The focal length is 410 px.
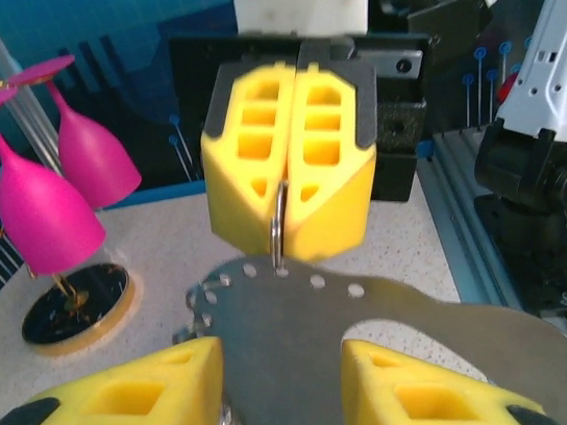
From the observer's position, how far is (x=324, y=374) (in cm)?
8.7

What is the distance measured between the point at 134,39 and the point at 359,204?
2.275 ft

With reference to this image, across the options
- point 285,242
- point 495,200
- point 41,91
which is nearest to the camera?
point 285,242

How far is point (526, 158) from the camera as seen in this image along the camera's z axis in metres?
0.37

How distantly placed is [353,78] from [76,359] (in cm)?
51.3

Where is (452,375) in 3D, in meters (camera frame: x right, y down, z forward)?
(0.030, 0.029, 0.073)

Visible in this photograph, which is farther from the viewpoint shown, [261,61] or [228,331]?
[261,61]

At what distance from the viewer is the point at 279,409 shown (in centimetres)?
8.2

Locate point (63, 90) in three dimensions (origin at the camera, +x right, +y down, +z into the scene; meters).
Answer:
(-0.412, -0.229, 0.745)

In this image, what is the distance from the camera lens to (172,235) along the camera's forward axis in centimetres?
67.2

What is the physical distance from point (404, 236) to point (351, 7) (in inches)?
16.32

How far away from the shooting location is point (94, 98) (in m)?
0.75

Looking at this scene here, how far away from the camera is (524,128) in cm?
37.2

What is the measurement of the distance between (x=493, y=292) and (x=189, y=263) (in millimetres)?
401

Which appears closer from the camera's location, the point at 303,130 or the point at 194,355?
the point at 194,355

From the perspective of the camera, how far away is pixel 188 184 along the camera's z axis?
820mm

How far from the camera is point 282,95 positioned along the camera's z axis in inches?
4.92

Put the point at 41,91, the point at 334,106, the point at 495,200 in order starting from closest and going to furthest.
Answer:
the point at 334,106
the point at 495,200
the point at 41,91

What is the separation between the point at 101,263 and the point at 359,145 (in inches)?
25.28

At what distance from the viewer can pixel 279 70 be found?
131 mm

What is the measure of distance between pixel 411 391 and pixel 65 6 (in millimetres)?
796

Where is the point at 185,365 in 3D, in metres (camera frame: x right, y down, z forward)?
(-0.019, 0.029, 0.076)
